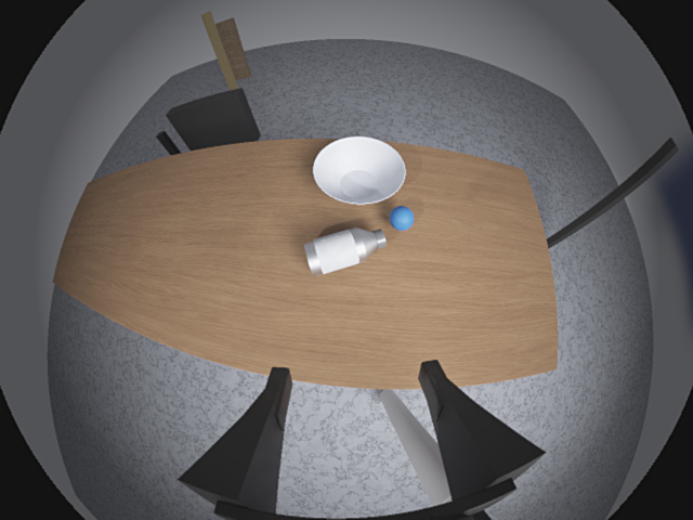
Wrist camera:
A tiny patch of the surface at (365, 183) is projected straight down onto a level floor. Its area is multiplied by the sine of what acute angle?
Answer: Approximately 90°.
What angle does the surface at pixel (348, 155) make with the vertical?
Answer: Approximately 41°.
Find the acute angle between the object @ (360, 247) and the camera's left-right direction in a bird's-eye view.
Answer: Approximately 17°.
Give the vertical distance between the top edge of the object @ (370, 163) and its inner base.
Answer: Approximately 5 centimetres.
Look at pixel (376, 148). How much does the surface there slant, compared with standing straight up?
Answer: Approximately 39°.
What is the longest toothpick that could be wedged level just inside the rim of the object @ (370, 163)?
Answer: Approximately 16 centimetres.
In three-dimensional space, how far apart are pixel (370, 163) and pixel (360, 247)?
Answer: Approximately 20 centimetres.
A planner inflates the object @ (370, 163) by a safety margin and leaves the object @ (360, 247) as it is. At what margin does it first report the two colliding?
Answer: Approximately 4 centimetres.
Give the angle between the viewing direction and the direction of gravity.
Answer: Approximately 19°.
